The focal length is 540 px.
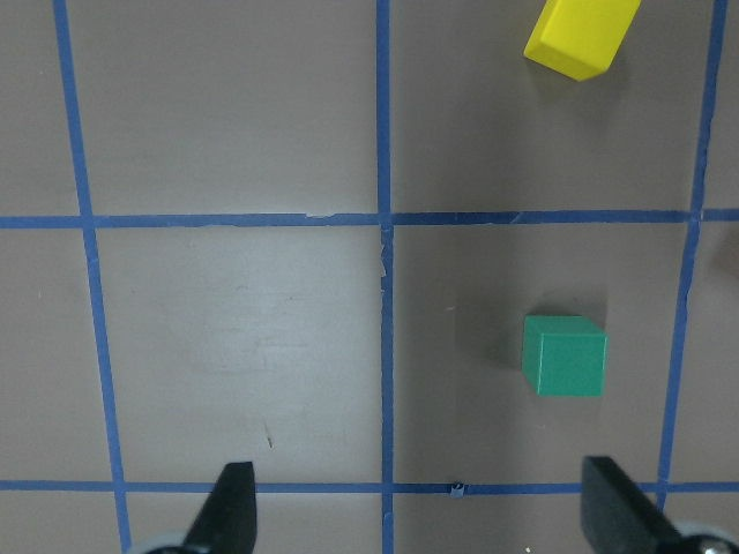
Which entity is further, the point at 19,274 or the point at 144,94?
the point at 19,274

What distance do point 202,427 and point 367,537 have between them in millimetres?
179

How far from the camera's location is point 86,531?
49.1 cm

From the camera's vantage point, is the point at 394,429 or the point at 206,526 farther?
the point at 394,429

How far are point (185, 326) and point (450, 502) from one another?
0.912 ft

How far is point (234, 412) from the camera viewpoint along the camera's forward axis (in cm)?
46.2

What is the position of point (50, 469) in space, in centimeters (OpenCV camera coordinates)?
(-28.9, 17.0, 47.8)

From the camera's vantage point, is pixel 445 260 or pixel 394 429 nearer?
pixel 445 260

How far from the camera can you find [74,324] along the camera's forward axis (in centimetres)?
44.8

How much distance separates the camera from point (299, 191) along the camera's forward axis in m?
0.420

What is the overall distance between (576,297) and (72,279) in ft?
1.353

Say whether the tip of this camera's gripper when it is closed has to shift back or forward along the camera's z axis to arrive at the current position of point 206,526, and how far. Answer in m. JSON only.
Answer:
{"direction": "back", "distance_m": 0.047}

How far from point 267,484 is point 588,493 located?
15.32 inches

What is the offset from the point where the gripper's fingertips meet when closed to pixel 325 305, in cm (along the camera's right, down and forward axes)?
(-5.2, -3.6, 27.9)

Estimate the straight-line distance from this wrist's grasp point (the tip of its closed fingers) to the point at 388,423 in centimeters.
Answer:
30.8

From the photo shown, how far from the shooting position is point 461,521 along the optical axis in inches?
18.89

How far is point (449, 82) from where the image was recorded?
40.0cm

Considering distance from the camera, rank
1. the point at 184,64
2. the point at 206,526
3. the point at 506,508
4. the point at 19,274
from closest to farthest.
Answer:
the point at 206,526
the point at 184,64
the point at 19,274
the point at 506,508

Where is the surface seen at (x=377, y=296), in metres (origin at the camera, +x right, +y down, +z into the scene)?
(0.004, 0.014, 0.437)

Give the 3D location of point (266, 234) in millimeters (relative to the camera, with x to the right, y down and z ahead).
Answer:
(-85, -35, 428)

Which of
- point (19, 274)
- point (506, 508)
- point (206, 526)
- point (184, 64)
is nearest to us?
point (206, 526)

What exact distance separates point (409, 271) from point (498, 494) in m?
0.217

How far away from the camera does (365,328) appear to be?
1.454 feet

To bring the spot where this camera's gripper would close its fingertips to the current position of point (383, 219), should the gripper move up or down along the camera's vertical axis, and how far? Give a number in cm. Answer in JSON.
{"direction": "up", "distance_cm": 10.4}

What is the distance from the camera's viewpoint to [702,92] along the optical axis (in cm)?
39.8

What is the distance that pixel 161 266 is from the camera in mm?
436

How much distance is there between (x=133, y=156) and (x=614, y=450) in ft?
1.532
